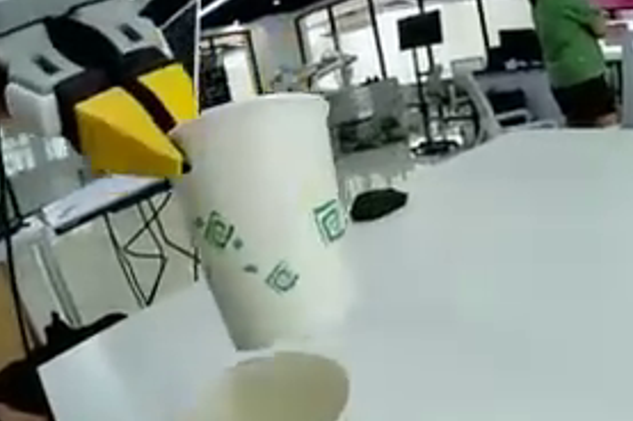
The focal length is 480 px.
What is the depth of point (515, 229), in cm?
59.6
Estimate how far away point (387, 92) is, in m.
5.374
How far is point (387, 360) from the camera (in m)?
0.386
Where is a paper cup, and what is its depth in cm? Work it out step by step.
Pixel: (259, 191)
Edge pixels: (244, 102), (287, 336)
Span in the image = sqrt((287 - 244)^2 + (336 - 102)^2) = 238 px
True span: about 8.2 cm
Depth = focal length * true span / span in the image = 480 * 8.2 / 238 = 16.5 cm
